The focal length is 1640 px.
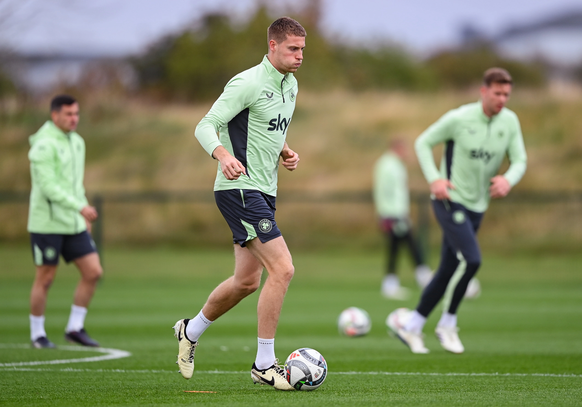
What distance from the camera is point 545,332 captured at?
19.7 m

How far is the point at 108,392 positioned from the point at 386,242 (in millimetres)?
36386

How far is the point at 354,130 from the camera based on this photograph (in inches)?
2441

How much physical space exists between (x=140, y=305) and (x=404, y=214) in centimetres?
622

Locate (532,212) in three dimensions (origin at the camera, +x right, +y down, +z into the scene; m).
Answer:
(6.91, 0.27, 47.09)

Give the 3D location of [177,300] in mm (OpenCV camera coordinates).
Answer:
(-1983, 1694, 28766)

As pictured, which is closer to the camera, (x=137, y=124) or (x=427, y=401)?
(x=427, y=401)

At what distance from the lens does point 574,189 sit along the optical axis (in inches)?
2095

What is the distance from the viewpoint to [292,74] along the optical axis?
39.0 ft

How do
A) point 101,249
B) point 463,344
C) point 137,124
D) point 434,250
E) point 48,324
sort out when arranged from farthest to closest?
point 137,124 > point 434,250 > point 101,249 > point 48,324 > point 463,344

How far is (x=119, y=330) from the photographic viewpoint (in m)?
20.6

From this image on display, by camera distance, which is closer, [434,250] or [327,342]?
[327,342]

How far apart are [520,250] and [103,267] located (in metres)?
12.3

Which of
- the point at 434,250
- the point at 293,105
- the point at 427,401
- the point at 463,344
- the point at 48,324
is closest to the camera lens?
the point at 427,401

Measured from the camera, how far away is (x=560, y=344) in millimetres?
17187

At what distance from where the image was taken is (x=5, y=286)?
3506cm

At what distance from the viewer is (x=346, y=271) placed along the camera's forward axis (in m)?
40.3

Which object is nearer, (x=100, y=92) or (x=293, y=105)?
(x=293, y=105)

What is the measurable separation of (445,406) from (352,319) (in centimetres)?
891

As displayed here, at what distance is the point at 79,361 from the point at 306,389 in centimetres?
389

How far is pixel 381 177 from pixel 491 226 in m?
17.7

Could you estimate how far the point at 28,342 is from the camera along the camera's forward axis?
18078 mm

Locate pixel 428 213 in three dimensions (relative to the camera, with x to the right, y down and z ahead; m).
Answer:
(3.19, 0.22, 38.22)
